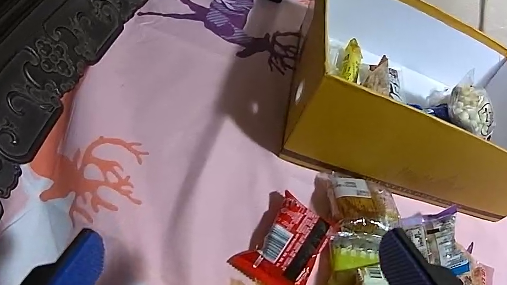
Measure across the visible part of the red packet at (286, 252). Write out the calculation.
True size: about 7.5 cm
Edges: (261, 284), (317, 214)
Size in the image = sqrt((317 - 261)^2 + (284 - 214)^2) = 90 px
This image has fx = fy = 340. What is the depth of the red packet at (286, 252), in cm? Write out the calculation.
Depth = focal length * true size / size in the image = 340 * 7.5 / 90 = 28.3 cm
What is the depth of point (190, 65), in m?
0.382
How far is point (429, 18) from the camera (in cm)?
39.3
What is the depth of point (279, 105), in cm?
37.6
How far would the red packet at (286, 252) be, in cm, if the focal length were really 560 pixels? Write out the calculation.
Depth = focal length * true size / size in the image = 560 * 7.5 / 90 = 46.7 cm
